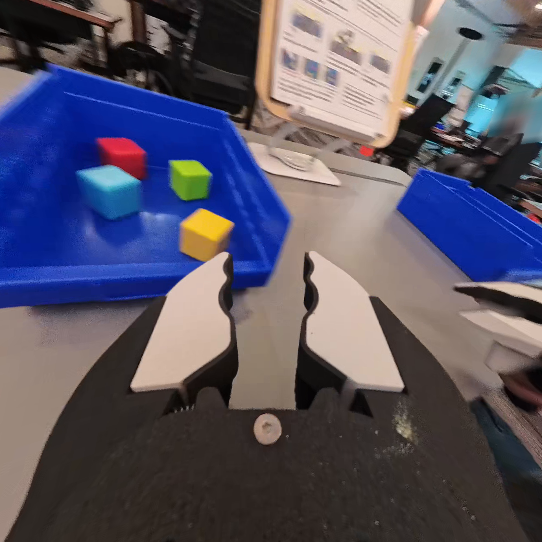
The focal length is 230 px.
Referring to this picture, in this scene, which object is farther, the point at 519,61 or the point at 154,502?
the point at 519,61

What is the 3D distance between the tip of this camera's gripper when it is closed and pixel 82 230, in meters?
0.226

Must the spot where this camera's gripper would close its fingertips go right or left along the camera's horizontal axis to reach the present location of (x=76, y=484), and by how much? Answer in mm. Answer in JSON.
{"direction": "left", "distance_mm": 37}

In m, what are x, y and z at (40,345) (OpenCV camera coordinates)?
(-0.169, 0.054, 0.166)

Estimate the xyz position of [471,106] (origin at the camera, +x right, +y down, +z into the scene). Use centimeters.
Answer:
(423.0, -346.9, 478.9)

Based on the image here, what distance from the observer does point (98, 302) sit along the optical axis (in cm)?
20.0

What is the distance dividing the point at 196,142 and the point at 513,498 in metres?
0.641

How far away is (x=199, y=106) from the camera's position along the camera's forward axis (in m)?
0.339

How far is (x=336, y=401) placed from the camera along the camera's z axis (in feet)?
0.188

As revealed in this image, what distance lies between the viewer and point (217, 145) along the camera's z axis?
0.374 m

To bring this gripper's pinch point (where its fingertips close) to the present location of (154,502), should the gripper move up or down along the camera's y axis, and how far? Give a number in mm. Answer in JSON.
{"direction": "down", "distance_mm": 50}

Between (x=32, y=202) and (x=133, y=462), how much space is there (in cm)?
25.2

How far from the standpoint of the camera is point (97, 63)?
6.992 ft

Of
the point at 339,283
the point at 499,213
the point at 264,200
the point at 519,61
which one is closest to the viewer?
the point at 339,283

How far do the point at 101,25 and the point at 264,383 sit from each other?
243.1cm

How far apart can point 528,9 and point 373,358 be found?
868.2 centimetres

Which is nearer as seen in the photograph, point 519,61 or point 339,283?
point 339,283

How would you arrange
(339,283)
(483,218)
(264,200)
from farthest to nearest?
1. (483,218)
2. (264,200)
3. (339,283)

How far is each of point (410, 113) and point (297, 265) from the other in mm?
3345

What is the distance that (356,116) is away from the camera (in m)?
0.462

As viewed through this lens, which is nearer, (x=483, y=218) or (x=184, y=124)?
(x=184, y=124)

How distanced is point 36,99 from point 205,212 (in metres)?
0.186

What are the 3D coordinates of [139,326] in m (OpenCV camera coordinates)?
(-0.045, 0.019, 0.079)

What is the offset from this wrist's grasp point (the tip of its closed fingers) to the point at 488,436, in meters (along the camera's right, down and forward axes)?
(0.335, 0.263, 0.205)

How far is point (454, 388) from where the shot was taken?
61 mm

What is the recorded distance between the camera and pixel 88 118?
30.5cm

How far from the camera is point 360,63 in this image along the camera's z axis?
1.422 feet
